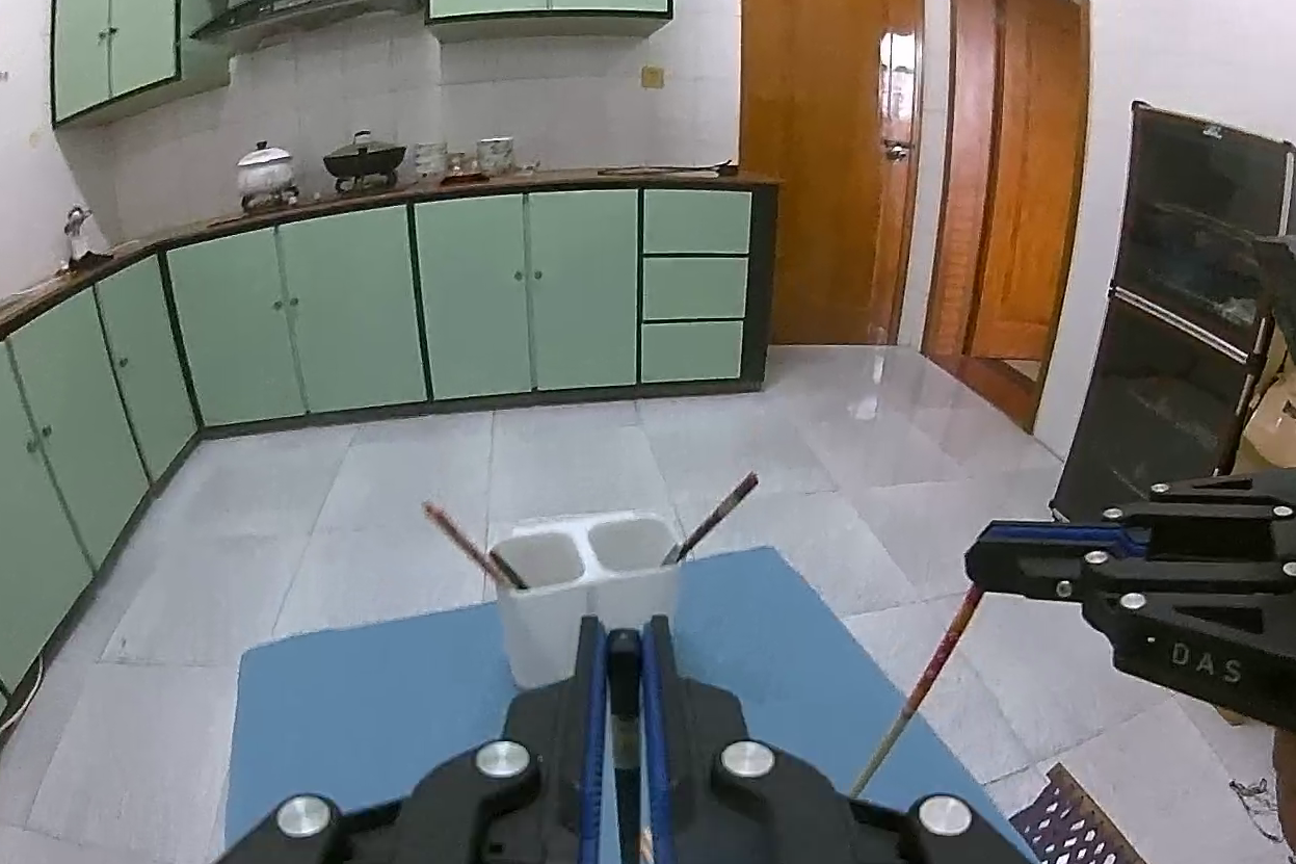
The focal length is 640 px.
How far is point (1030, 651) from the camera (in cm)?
118.6
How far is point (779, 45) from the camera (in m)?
2.117
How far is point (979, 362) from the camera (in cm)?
276.2
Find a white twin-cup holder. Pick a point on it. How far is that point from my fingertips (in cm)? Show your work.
Where the fingertips would meet: pixel (621, 651), depth ≈ 13.1 cm
White twin-cup holder: pixel (580, 564), depth ≈ 50.0 cm
Ahead = object depth - fingertip depth = 50.0 - 13.1 = 36.9 cm
Right of the fingertips ≈ -3.3 cm
Down from the fingertips ≈ 2.8 cm
Distance = √(ahead² + right² + down²) = √(36.9² + (-3.3)² + 2.8²) = 37.2 cm
